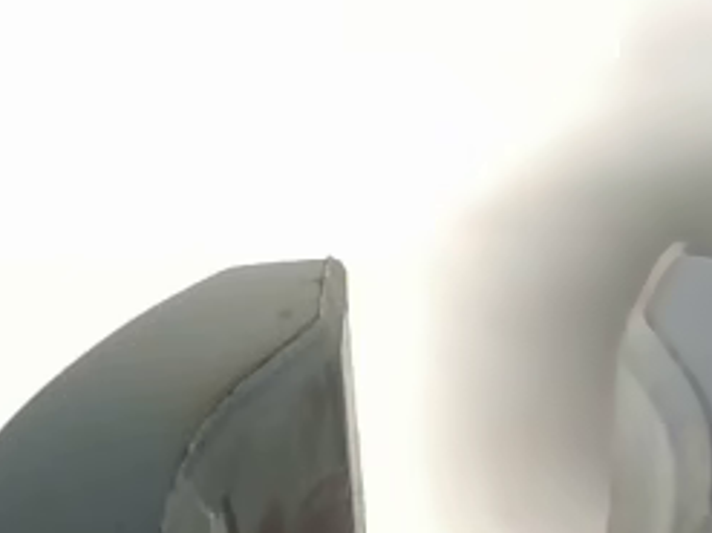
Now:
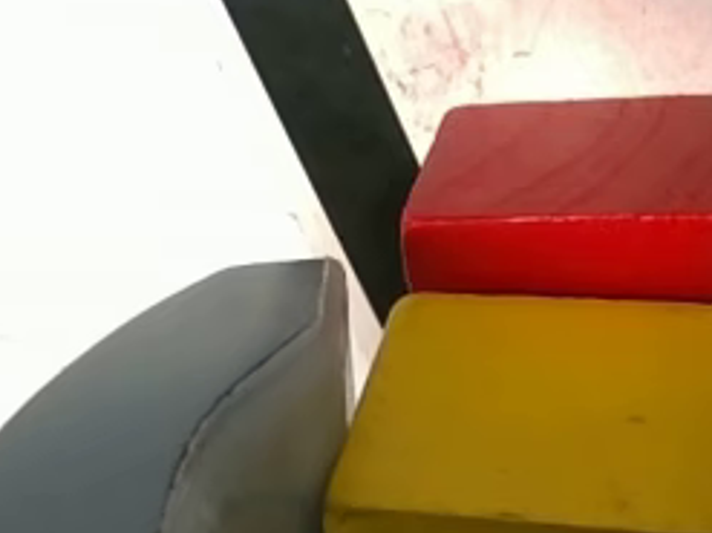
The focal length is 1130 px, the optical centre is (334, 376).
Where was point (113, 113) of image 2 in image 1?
out of view
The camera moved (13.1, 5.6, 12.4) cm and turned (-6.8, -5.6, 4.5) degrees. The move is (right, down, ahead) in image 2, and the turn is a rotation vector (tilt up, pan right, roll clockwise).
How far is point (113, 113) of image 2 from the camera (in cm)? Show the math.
Same point in image 1: out of view, so can't triangulate
Estimated depth ≈ 18.4 cm
